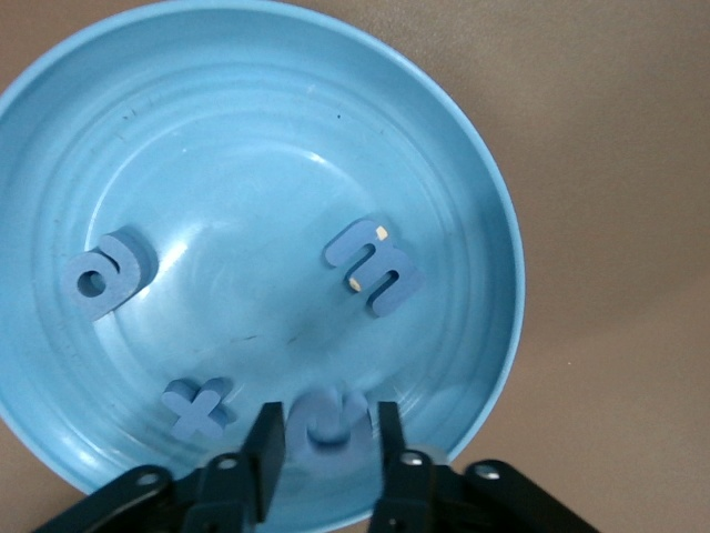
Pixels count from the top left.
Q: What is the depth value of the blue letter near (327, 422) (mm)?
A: 139
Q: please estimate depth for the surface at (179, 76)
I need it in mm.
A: 146
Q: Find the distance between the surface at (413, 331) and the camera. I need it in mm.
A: 177
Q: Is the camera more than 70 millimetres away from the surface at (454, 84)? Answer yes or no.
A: Yes
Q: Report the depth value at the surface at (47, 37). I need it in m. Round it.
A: 0.15
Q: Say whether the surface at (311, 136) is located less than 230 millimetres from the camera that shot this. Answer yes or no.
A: Yes
